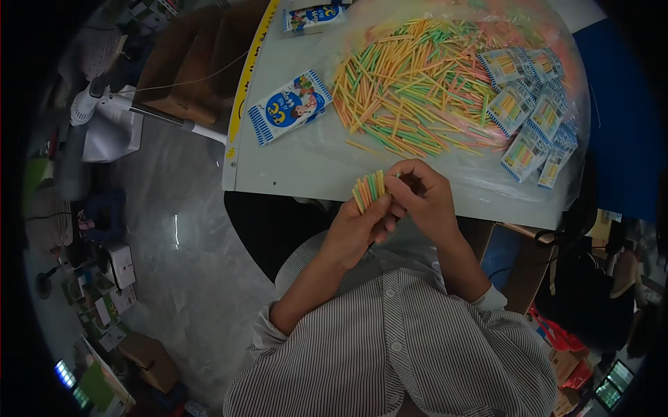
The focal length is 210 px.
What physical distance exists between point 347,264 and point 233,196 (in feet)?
1.149

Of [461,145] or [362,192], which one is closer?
[362,192]

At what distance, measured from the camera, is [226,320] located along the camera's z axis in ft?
3.500

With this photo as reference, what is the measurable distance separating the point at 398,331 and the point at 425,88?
1.122 feet

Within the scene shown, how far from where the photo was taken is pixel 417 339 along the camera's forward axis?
0.211m

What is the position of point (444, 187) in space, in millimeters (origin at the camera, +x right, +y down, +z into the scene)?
(104, -33, 214)

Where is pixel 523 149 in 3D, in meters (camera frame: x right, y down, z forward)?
(0.311, -0.122, 0.272)

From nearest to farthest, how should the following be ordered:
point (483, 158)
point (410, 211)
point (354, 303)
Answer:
point (410, 211) < point (354, 303) < point (483, 158)

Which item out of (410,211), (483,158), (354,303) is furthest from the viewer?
(483,158)

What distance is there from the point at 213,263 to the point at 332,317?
1045 millimetres

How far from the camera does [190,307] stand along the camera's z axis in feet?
3.385

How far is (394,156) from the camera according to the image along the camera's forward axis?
0.946ft

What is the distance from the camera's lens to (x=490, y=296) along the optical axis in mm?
259

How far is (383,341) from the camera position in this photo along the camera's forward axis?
0.709 ft

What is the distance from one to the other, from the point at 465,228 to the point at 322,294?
1.062 feet

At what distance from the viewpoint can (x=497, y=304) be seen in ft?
0.851

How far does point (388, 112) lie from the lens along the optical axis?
10.87 inches

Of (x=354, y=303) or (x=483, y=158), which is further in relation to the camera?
(x=483, y=158)

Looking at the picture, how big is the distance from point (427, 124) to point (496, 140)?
0.456 ft

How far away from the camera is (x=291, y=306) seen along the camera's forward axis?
0.874 feet

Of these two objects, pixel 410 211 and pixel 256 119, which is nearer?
pixel 410 211

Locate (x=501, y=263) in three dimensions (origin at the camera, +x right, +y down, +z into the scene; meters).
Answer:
(0.562, 0.169, 0.629)

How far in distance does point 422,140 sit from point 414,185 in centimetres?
8.0
